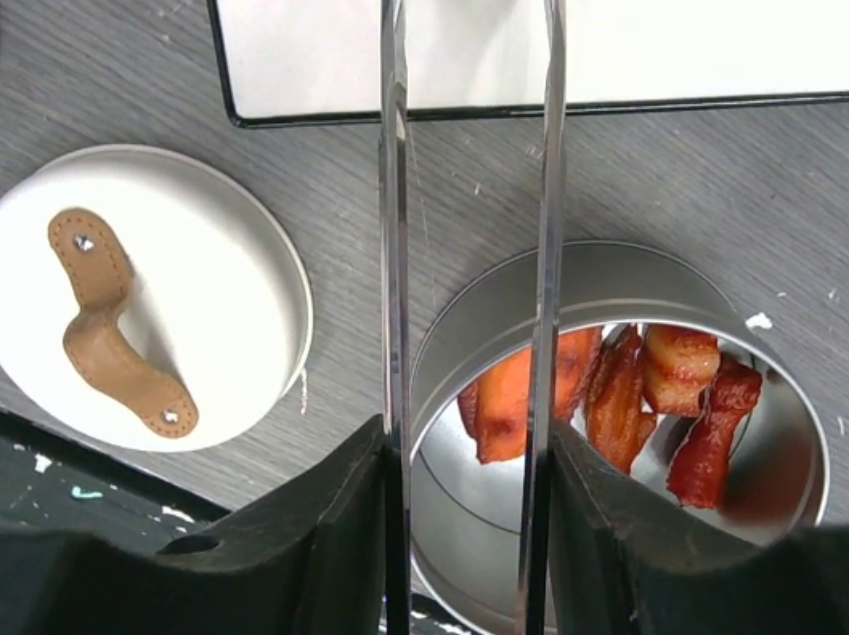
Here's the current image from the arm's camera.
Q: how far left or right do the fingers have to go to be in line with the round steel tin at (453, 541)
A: Left by 7 mm.
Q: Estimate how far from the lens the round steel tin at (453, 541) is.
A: Roughly 249 mm.
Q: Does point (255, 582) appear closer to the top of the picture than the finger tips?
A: No.
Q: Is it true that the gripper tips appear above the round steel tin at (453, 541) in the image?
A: Yes.
